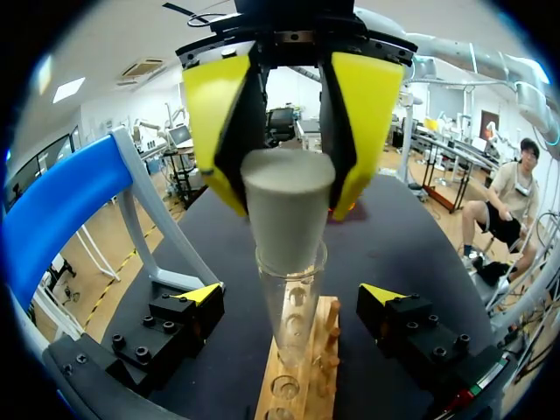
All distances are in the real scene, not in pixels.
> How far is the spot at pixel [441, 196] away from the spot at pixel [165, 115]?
673.3 cm
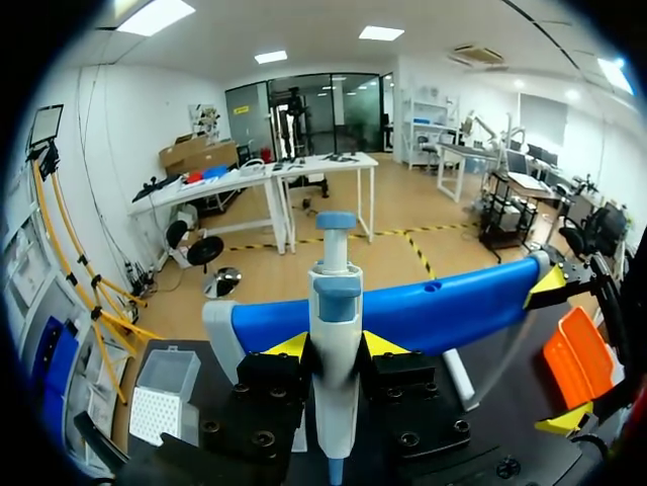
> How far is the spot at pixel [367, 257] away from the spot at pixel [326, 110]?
452.0 cm
